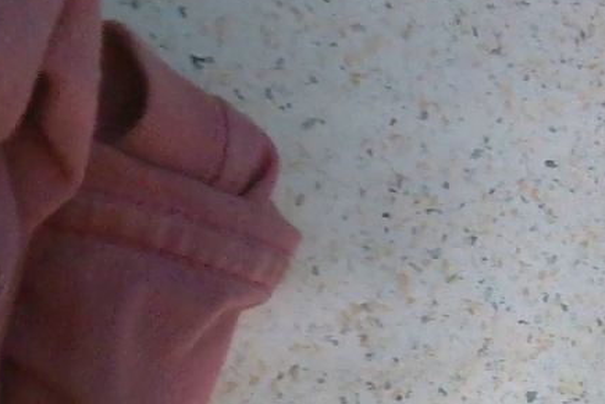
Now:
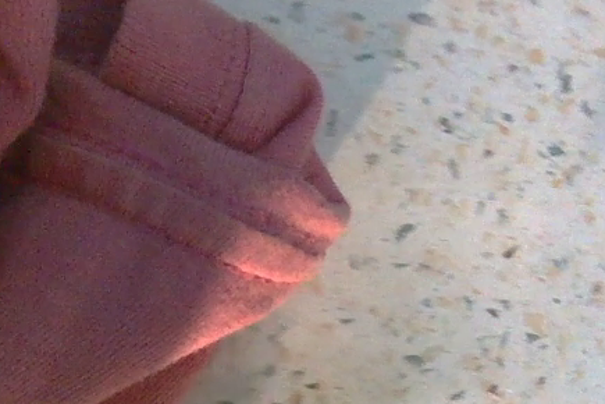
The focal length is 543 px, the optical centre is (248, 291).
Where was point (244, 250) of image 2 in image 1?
moved
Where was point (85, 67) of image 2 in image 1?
moved
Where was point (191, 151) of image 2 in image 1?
moved
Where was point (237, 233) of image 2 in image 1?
moved
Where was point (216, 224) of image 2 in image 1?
moved
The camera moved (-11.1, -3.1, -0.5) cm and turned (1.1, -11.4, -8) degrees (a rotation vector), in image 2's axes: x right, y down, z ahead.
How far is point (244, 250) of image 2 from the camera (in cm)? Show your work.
Same point in image 1: it moved, so can't triangulate
Depth by eye ≈ 8.5 cm
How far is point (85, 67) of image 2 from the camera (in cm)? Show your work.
Same point in image 1: it moved, so can't triangulate
Depth by eye ≈ 8.3 cm
